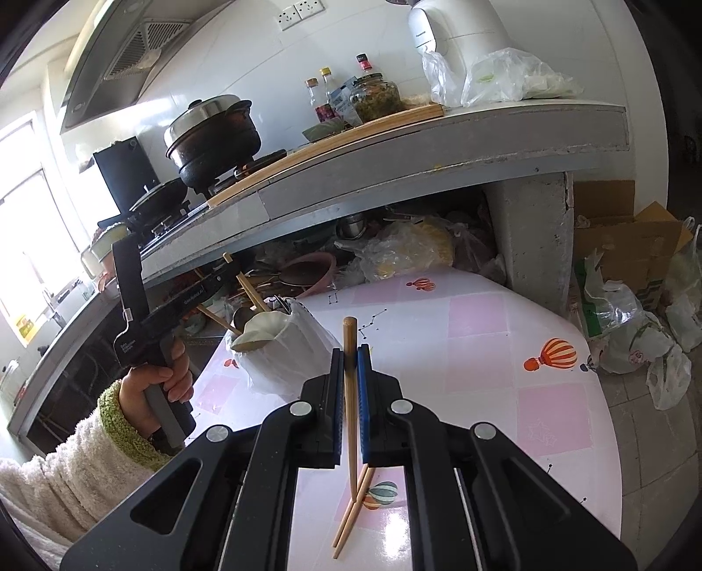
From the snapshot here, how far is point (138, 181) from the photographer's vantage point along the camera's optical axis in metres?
1.001

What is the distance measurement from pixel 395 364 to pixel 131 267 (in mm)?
370

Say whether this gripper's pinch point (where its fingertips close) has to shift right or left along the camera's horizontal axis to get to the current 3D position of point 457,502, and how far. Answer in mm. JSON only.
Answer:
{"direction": "right", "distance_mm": 23}

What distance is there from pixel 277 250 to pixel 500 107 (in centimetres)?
86.1

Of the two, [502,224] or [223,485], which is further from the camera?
[502,224]

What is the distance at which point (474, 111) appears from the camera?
0.256m

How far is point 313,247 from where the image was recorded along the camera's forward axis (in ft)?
3.126

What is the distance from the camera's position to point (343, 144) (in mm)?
341

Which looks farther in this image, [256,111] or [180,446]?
[256,111]

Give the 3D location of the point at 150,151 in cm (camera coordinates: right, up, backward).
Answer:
(-106.4, 74.7, -102.0)

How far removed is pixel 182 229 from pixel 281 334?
406 mm

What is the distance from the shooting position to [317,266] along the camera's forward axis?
2.710 ft

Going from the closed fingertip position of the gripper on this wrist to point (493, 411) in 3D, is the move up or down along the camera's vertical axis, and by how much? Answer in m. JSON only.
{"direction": "down", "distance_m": 0.113}

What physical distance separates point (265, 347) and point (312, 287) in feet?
1.450

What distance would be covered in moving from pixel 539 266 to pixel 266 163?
0.561m

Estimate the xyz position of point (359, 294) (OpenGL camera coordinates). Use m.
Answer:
(0.024, -0.010, -0.577)

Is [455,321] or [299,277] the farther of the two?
[299,277]

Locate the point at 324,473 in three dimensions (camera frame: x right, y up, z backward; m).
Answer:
(-0.030, -0.239, -0.292)

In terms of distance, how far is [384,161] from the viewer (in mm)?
331

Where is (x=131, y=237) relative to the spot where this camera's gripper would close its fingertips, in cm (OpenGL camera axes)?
(-20.4, 8.6, -6.0)

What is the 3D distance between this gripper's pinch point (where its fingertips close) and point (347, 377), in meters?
0.010

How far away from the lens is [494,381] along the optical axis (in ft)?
0.998

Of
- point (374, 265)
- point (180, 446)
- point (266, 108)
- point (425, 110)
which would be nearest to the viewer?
point (180, 446)

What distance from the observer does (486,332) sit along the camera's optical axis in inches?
14.70

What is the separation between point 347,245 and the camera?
0.731m

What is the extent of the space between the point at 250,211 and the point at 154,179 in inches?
46.79

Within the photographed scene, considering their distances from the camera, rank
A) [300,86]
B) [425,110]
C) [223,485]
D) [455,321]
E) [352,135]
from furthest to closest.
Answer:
[300,86] → [455,321] → [352,135] → [425,110] → [223,485]
